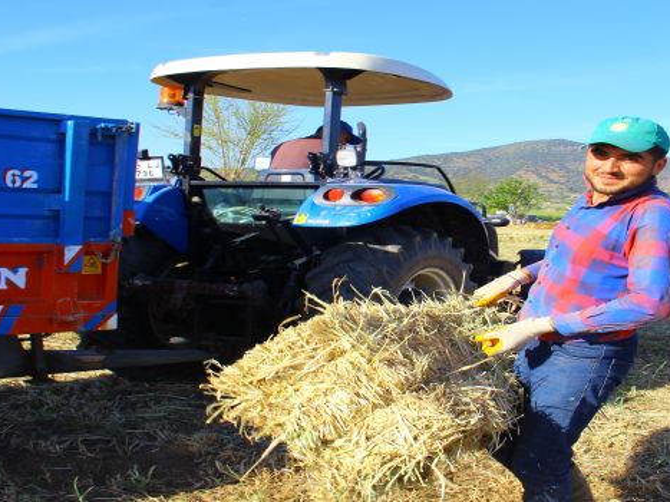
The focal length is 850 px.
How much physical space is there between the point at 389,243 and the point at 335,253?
0.33 meters

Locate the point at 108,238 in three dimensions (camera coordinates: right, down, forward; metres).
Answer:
(-0.95, -0.05, 3.51)

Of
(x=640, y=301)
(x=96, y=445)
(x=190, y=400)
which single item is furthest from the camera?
(x=190, y=400)

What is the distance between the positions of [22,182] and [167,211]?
187cm

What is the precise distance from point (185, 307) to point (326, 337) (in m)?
2.15

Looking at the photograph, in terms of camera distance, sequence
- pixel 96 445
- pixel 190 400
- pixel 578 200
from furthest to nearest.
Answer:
pixel 190 400
pixel 96 445
pixel 578 200

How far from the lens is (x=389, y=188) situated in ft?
14.9

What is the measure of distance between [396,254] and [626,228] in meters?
1.96

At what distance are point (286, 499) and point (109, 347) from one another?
2075 millimetres

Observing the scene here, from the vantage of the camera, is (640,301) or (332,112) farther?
(332,112)

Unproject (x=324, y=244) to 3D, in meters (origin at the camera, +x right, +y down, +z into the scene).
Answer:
(-0.06, -0.04, 4.81)

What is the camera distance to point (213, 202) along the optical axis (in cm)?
530

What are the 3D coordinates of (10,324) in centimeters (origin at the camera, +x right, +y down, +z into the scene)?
(-126, 29, 326)

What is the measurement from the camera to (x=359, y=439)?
2408 mm

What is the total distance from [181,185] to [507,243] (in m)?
19.4

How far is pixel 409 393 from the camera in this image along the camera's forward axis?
98.8 inches

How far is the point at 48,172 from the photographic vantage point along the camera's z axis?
328 cm

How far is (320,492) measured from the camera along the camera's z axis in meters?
2.82

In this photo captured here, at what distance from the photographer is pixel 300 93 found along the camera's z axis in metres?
6.12

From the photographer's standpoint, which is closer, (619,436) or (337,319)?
(337,319)

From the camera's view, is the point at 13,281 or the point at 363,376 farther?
the point at 13,281

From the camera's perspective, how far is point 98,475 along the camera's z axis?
140 inches

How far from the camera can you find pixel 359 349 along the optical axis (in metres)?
2.58
